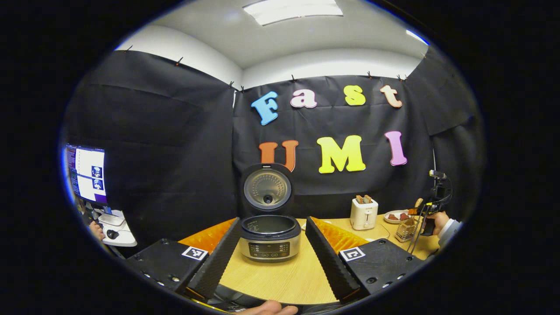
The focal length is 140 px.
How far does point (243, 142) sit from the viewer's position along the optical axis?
3.939 ft

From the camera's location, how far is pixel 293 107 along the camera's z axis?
1110 millimetres

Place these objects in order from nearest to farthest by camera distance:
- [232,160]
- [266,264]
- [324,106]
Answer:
1. [266,264]
2. [324,106]
3. [232,160]

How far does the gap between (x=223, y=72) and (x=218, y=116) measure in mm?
1192

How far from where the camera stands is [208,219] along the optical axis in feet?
2.92

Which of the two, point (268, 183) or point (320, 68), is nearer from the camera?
point (268, 183)

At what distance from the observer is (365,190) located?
80.7cm

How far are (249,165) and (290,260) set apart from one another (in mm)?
890

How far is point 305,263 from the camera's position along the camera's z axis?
34.4 centimetres

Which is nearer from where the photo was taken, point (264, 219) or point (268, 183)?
point (264, 219)

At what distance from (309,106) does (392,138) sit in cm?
71.8

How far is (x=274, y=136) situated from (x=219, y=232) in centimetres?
105.7

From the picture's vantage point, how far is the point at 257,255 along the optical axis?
1.143 feet

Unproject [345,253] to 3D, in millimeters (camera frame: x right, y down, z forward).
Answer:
(45, 72, 65)

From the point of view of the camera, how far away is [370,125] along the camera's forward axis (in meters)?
0.86

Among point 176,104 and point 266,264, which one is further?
point 176,104

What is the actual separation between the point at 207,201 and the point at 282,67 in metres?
1.92

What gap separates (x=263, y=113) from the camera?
46.79 inches

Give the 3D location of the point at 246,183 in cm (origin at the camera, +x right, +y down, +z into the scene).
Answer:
(-15.9, 14.1, 67.1)

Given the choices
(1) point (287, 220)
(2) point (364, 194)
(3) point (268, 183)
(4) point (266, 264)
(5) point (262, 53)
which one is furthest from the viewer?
(5) point (262, 53)

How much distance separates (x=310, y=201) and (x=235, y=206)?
657 mm

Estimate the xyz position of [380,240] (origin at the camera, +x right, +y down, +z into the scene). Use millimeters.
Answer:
(77, 70, 66)

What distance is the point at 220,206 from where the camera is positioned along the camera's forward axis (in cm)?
101.1
